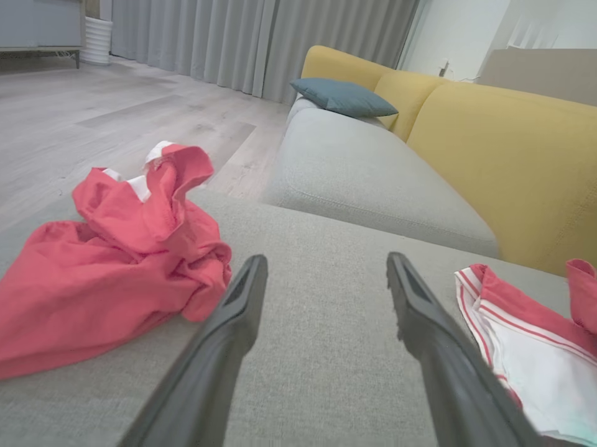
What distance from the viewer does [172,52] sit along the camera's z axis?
343.9cm

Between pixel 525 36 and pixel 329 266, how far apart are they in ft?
6.382

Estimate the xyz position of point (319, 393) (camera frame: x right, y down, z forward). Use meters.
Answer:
(0.015, 0.119, 0.204)

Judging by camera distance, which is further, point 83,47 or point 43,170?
point 83,47

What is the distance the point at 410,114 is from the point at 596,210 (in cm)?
121.9

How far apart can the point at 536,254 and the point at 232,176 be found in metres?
1.197

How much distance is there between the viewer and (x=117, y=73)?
2.705 m

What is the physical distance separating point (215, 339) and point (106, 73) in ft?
10.658

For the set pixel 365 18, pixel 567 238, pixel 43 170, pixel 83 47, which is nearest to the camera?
pixel 567 238

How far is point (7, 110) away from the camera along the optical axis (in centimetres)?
145.9

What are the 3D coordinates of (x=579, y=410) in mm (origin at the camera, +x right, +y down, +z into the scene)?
(221, 148, 206)

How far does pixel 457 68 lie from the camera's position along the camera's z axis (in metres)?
1.902

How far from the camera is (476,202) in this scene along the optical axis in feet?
2.858

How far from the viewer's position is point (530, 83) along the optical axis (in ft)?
3.970

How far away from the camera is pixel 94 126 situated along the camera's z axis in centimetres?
153.7

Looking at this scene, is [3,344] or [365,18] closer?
[3,344]

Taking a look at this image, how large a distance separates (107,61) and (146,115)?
4.856 feet

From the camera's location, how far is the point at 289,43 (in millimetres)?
3368

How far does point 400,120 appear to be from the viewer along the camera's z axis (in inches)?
68.07

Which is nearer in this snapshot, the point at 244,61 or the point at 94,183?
the point at 94,183

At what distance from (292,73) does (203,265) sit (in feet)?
12.114

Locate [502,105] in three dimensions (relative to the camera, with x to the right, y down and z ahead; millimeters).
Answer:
(642, -375, 907)

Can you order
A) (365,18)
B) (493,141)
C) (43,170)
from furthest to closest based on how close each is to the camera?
(365,18) → (43,170) → (493,141)
